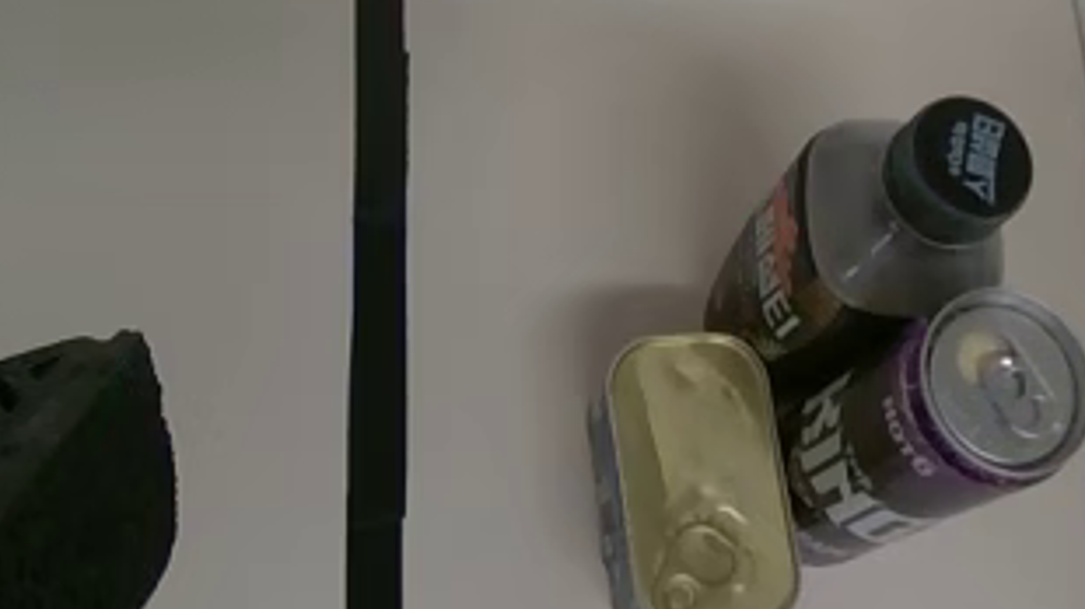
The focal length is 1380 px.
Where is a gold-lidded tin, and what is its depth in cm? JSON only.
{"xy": [687, 474], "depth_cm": 45.1}
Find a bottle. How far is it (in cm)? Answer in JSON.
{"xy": [883, 215], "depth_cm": 40.4}
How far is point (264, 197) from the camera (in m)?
0.488
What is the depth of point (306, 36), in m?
0.515
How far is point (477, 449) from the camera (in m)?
0.481
